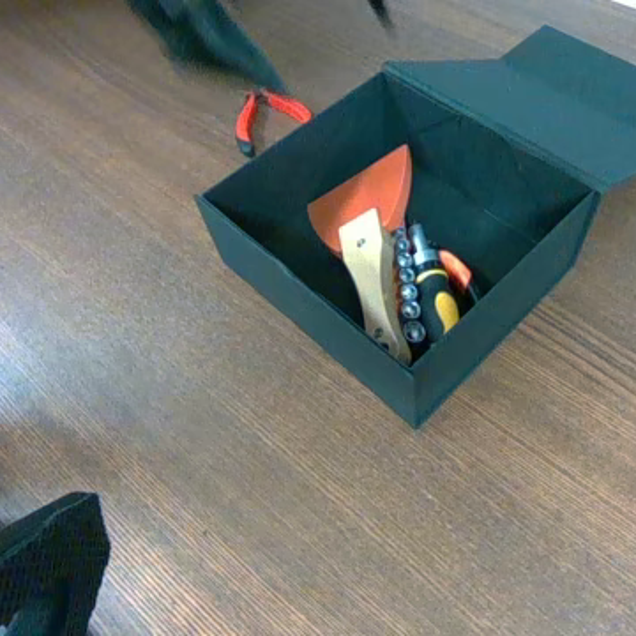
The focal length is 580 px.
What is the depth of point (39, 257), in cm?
46.9
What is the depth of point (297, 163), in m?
0.431
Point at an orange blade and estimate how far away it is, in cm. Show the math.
Position in the image: (378, 186)
Edge pixels: (319, 237), (410, 179)
Size in pixels = sqrt((410 - 319)**2 + (237 - 179)**2) = 108 px
Real size ~ 8.3 cm
Depth = focal length * real size / size in pixels = 580 * 8.3 / 108 = 44.6 cm
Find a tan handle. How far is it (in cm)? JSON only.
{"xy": [368, 248], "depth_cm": 40.7}
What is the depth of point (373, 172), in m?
0.446
